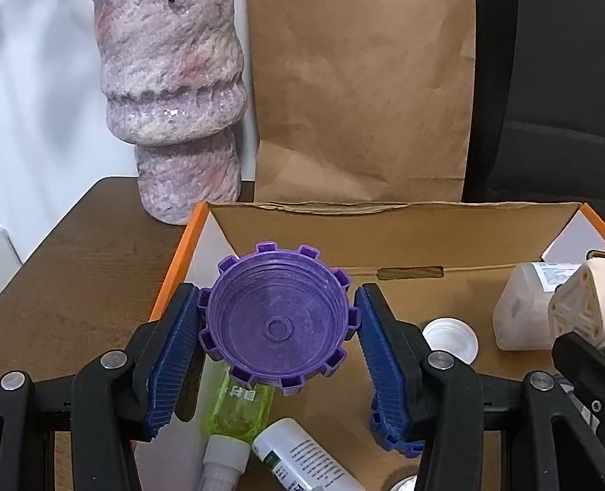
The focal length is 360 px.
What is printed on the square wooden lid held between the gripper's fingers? It's a round plastic lid, not square or wooden
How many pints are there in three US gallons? 24 pints
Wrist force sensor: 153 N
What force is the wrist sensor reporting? The wrist sensor is reporting 153 N.
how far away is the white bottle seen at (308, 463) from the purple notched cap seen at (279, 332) 86 millimeters
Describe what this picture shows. A black gripper with blue finger pads holds a round purple cap with a notched rim over a cardboard box containing bottles and caps, with brown paper and a pale, lumpy column behind it.
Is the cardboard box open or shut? Open
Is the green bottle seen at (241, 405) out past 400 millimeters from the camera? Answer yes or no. no
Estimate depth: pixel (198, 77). 240 millimeters
